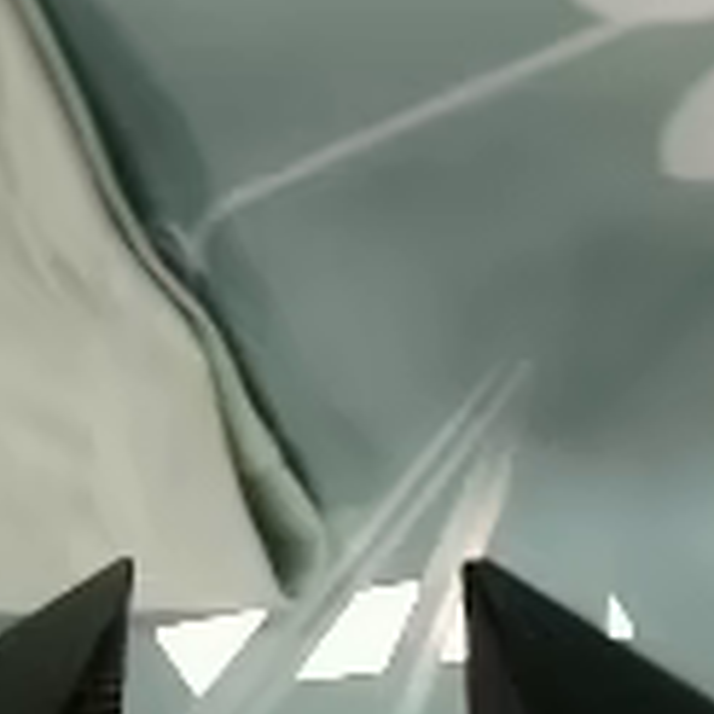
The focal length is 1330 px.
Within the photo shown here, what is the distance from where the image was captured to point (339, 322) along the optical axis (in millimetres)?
199

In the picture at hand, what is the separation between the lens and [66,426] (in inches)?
9.37

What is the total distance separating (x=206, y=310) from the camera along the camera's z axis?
211 millimetres

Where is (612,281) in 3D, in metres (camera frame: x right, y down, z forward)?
(0.033, -0.010, 0.175)

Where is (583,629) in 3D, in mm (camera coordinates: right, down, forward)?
(28, 34, 168)

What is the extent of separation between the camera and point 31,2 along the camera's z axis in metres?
0.193

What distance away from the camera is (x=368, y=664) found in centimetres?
23.6

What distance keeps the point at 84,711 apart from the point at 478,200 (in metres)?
0.083

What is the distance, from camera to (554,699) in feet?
0.508

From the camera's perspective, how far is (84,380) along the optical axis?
0.229m

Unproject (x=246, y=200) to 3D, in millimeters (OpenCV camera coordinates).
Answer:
(-16, -23, 196)

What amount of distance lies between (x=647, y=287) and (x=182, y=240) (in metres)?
0.072

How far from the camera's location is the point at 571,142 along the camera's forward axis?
168mm

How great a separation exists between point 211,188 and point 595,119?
0.061 meters

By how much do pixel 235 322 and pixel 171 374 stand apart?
0.017 metres

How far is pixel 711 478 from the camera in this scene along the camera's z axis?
0.184 meters

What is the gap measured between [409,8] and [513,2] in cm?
1.4

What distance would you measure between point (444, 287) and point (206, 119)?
0.139 ft
